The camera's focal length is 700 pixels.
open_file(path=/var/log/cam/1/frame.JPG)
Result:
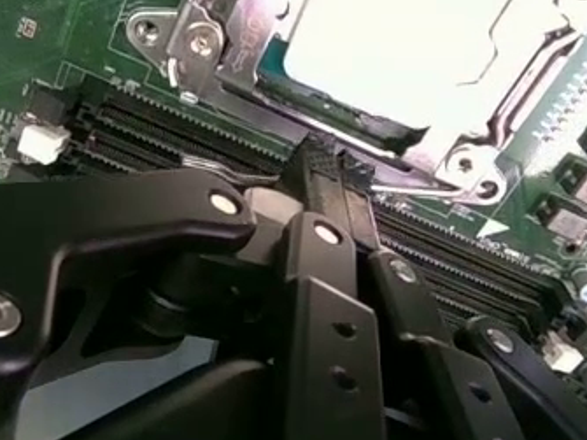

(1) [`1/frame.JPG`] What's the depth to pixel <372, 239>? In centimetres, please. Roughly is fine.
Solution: 13
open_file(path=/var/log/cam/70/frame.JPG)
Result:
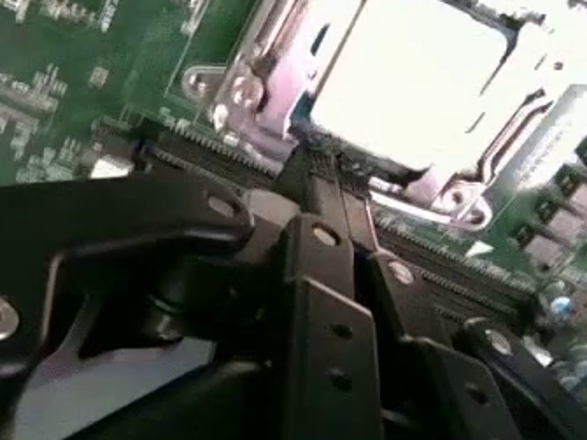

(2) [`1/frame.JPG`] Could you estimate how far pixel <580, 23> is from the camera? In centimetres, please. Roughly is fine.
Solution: 16
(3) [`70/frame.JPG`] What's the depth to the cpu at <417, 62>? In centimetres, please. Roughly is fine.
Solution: 18
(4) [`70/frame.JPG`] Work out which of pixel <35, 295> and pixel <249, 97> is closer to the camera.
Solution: pixel <35, 295>
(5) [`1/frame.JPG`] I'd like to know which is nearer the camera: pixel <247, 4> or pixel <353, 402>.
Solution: pixel <353, 402>
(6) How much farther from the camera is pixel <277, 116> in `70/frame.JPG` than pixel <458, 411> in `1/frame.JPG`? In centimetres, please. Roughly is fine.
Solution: 11
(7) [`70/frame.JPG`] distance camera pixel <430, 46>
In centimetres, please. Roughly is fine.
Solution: 18
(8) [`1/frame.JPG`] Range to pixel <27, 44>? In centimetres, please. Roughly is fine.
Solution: 16
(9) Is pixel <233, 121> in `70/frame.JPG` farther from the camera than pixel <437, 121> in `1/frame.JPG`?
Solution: yes
